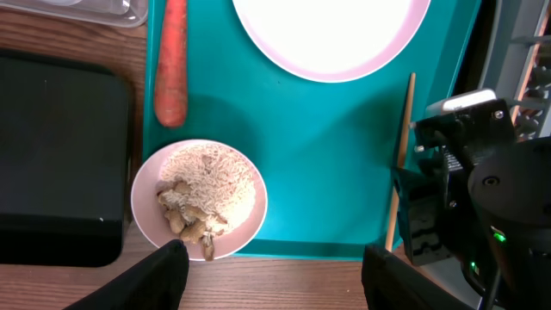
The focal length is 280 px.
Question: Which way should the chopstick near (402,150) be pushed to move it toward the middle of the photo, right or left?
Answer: left

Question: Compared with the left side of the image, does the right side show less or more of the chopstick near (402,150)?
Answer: more

